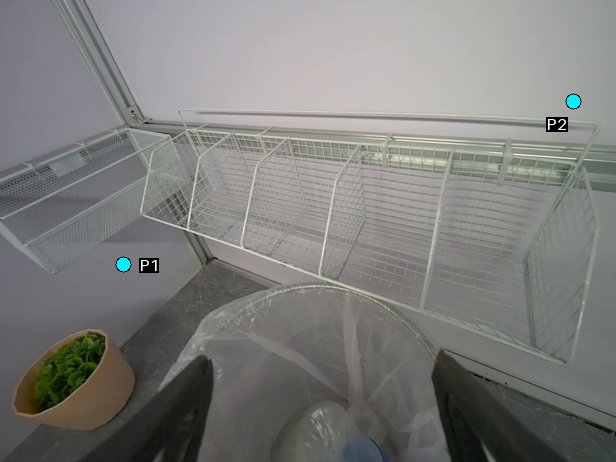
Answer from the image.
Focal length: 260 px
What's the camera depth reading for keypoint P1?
about 66 cm

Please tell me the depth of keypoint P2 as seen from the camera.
about 22 cm

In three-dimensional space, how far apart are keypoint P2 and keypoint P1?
about 83 cm

